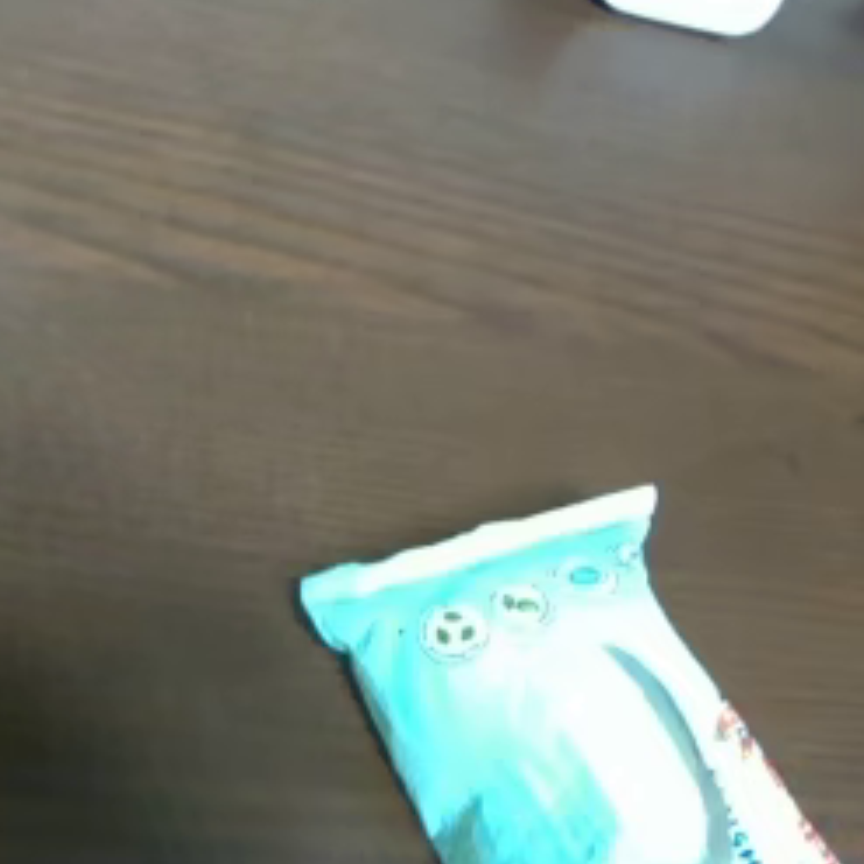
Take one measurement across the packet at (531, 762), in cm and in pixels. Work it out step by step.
Actual size ≈ 6.2 cm
Edge pixels: (420, 819), (703, 675)
Apparent size = √((703 - 420)² + (819 - 675)²) = 318 px
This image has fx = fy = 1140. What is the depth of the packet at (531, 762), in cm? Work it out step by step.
Distance = focal length × actual size / apparent size = 1140 × 6.2 / 318 = 22.2 cm
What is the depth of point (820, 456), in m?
0.334
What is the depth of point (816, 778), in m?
0.258
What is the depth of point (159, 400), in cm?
27.8
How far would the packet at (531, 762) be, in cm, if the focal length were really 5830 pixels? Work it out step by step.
Distance = focal length × actual size / apparent size = 5830 × 6.2 / 318 = 113.7 cm
